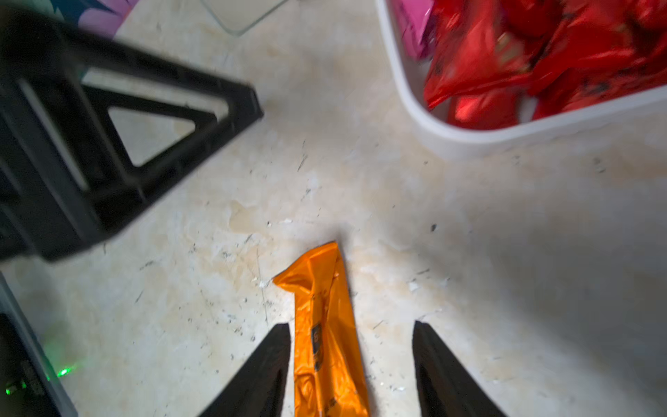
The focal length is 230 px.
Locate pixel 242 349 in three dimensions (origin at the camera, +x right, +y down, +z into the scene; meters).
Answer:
(-0.086, 0.118, 0.203)

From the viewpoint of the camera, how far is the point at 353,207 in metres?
0.203

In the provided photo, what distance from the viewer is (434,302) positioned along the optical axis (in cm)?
17.7

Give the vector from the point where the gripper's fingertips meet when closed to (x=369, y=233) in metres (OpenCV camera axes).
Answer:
(0.024, -0.028, 0.101)

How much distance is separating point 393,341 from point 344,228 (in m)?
0.090

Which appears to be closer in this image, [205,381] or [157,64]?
[157,64]

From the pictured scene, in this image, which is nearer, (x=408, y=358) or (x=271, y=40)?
(x=408, y=358)

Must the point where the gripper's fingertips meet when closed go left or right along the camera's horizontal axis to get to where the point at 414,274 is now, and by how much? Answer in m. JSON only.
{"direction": "right", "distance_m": 0.057}

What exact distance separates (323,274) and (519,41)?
173 millimetres

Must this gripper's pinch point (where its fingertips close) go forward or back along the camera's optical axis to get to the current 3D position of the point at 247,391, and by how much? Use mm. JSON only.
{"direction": "back", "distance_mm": 29}

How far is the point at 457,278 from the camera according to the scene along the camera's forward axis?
0.177 metres

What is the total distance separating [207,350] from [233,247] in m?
0.088

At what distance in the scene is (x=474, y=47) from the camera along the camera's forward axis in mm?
126

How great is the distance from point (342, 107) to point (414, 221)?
11.9cm

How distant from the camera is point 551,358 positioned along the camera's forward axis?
0.515 ft

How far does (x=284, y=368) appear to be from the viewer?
0.094 meters

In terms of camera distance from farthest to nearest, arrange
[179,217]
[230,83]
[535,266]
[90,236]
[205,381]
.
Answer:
[179,217]
[205,381]
[535,266]
[230,83]
[90,236]

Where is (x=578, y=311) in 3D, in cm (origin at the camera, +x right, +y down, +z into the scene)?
(16.1, 6.8, 15.8)

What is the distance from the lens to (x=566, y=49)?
5.64 inches

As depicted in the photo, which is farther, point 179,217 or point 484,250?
point 179,217

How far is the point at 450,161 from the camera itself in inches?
7.54

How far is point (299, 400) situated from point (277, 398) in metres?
0.102

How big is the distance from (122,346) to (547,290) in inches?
14.74

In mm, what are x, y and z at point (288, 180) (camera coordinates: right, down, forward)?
(-49, -21, 221)

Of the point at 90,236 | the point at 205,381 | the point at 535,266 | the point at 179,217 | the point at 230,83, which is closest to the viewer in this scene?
the point at 90,236

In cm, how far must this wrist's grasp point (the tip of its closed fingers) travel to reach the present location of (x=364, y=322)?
9.9

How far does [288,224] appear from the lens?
21.3 centimetres
